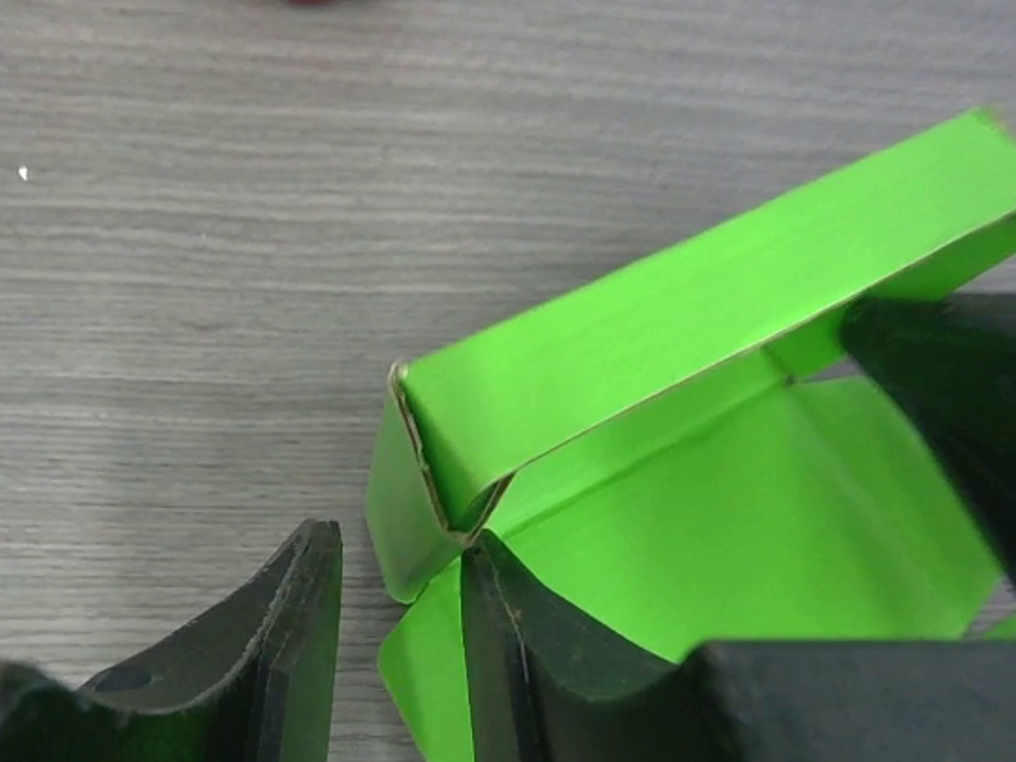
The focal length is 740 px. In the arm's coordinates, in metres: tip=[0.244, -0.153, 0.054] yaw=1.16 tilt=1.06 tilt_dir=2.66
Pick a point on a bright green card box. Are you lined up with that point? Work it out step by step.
Bright green card box: at (636, 431)
Where the gripper would land if it went straight down: (399, 546)
Error right in the image ≈ 0.062 m
Error up in the image ≈ 0.030 m
Image right, in the arm's axes = (cos(yaw), sin(yaw)) = (cos(1.16), sin(1.16)) = (0.399, 0.917)
Image up, in the arm's axes = (-sin(yaw), cos(yaw)) = (-0.917, 0.399)
Move = error right * image right + error up * image up = 0.062 * (0.399, 0.917) + 0.030 * (-0.917, 0.399) = (-0.003, 0.069) m
Goal = tip + move = (0.244, -0.153) + (-0.003, 0.069) = (0.241, -0.084) m
Distance to move = sqrt((-0.003)^2 + 0.069^2) = 0.069 m
Lined up (within 0.02 m)? 0.069 >= 0.02, so no
